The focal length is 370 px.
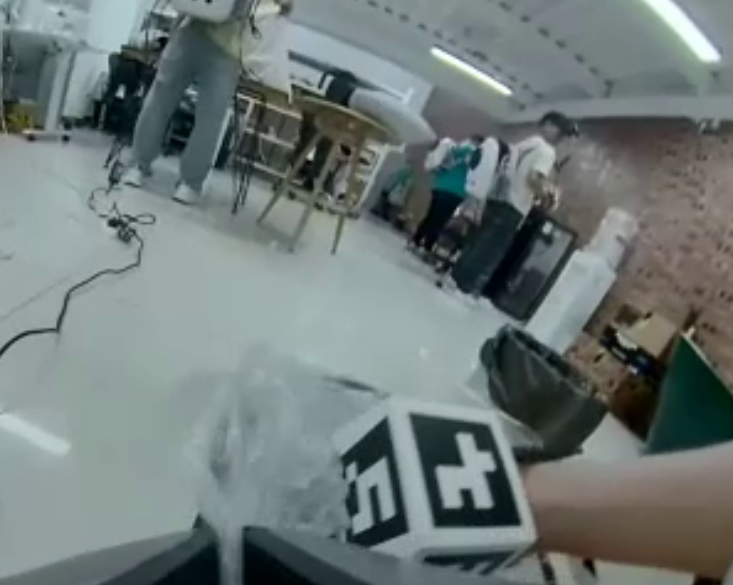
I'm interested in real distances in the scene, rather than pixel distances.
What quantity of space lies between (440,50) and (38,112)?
15.406ft

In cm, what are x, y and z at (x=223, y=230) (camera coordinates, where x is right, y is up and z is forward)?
(-63.0, 29.7, 161.2)

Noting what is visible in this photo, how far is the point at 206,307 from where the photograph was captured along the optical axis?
86.6 cm

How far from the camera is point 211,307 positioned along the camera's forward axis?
0.879m

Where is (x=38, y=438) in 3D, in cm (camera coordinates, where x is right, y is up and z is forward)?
(-39.0, -17.2, 31.1)

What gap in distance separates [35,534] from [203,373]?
41.0 centimetres

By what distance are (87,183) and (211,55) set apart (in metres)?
0.881

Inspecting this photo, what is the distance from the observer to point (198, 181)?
72.54 inches

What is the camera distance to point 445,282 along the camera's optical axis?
10.166ft

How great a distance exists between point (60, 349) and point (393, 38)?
594.9 cm

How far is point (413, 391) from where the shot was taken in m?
1.038

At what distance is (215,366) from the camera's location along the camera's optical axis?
661mm

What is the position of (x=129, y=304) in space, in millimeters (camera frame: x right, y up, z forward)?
(-502, -13, 693)

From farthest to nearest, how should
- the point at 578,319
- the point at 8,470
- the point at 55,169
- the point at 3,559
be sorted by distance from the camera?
the point at 578,319 → the point at 55,169 → the point at 8,470 → the point at 3,559

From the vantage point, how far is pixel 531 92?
5.297 metres

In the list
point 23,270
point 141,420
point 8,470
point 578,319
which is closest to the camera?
point 8,470

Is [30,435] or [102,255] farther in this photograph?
[102,255]

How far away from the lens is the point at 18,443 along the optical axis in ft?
0.943

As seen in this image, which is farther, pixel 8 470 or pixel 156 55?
pixel 156 55

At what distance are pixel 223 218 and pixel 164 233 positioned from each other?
65.2 centimetres

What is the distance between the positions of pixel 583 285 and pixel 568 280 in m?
0.163

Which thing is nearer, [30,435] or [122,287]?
[30,435]

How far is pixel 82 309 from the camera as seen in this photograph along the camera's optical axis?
1.926 feet
